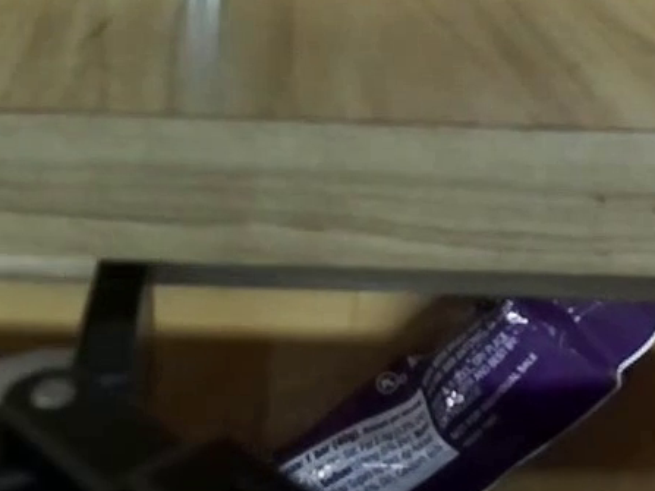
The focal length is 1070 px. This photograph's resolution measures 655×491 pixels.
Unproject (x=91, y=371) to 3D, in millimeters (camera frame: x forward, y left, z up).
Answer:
(125, 28, -15)

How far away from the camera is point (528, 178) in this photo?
0.142 meters

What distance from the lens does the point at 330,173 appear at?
139 millimetres

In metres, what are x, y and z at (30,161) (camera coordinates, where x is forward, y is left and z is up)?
(0.136, 0.039, 0.011)

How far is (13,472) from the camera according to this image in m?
0.112

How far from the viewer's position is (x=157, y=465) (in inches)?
3.87

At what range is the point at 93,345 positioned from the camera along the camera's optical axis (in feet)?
0.421

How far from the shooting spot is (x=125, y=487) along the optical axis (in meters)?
0.095

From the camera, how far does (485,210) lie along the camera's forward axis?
14.3cm

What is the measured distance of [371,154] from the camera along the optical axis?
139 millimetres

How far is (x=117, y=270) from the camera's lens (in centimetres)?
14.6
